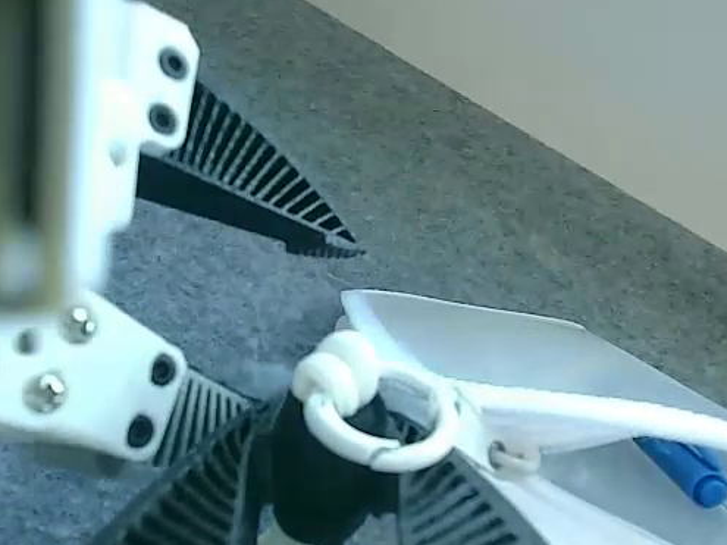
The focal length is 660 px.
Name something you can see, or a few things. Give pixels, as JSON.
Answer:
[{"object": "blue pen", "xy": [680, 470]}]

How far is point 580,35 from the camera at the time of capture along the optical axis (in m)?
0.442

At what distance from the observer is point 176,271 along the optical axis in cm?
31.6

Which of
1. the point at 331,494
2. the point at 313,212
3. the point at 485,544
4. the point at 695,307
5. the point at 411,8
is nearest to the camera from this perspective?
the point at 485,544

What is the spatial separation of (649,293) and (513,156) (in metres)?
0.137

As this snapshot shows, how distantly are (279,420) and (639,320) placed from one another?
303 mm

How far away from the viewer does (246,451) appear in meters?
0.113

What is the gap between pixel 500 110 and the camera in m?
0.488

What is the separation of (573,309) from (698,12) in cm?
19.7

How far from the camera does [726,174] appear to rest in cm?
42.1

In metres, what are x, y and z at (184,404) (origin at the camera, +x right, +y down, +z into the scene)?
(-0.038, 0.028, 0.140)

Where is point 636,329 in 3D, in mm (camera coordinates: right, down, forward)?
(151, 32, 364)

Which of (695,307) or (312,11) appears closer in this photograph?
(695,307)

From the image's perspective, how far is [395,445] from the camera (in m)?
0.110

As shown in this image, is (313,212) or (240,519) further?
(313,212)

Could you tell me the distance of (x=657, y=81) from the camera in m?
0.426

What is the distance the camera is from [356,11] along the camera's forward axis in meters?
0.530

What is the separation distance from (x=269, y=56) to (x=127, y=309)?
0.792 feet
